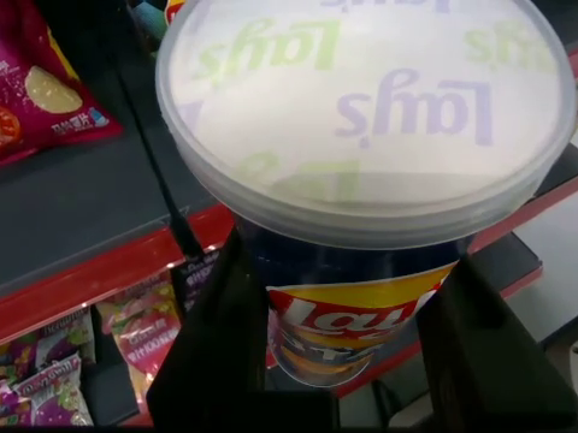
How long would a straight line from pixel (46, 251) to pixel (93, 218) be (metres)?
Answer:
roughly 0.047 m
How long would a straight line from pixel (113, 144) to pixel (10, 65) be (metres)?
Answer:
roughly 0.112 m
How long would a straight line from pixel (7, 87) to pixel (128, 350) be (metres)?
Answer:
roughly 0.462 m
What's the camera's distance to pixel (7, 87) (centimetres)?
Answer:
About 39.1 cm from the camera.
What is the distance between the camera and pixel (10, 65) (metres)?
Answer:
About 0.389 m from the camera.
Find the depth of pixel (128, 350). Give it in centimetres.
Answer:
68.5 cm from the camera.
